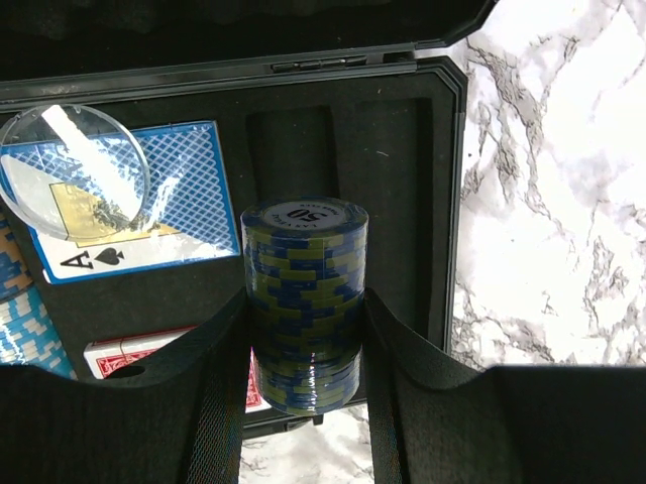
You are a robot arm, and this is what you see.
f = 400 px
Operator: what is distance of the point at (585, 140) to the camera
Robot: Around 0.275 m.
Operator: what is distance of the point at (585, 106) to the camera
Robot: Around 0.265 m.
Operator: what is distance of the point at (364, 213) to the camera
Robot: Around 0.126 m.
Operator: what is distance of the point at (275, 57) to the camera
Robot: Around 0.169 m.
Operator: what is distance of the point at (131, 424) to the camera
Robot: Around 0.052 m.
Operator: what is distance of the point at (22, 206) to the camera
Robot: Around 0.165 m.
